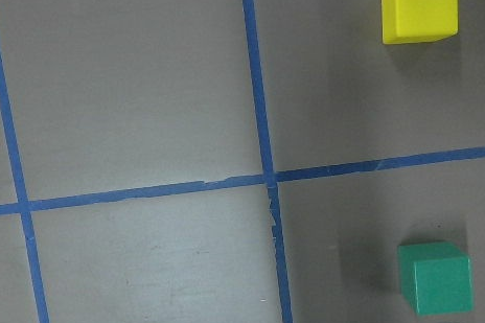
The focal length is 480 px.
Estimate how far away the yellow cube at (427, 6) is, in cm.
38.4
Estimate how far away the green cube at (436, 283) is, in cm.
43.3
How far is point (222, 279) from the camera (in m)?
0.472
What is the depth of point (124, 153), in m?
0.460
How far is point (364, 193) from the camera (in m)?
0.458
